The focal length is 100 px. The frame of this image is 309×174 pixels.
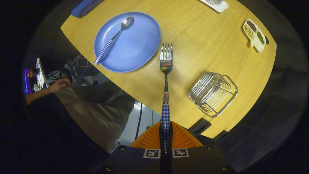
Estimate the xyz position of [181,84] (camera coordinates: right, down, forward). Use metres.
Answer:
(0.082, -0.009, 0.284)

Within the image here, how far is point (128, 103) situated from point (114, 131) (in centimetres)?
29.9

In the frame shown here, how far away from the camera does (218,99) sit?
0.29 metres

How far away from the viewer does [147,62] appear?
269 millimetres

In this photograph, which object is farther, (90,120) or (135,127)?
(135,127)

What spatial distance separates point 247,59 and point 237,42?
88 mm

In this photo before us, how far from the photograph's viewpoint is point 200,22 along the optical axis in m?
0.22

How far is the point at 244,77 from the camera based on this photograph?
0.26 metres

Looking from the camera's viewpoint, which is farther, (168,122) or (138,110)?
(138,110)

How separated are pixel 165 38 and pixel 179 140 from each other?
0.905 ft

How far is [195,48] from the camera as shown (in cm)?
24.8

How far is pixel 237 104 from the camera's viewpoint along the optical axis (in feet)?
0.95

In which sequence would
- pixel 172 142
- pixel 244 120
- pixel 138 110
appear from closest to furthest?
pixel 172 142 → pixel 244 120 → pixel 138 110

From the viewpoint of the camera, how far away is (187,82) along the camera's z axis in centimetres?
28.0

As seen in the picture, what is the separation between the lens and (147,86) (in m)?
0.29

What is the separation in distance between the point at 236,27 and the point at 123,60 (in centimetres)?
43.6

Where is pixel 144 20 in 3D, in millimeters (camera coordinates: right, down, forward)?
(-37, -224, 224)
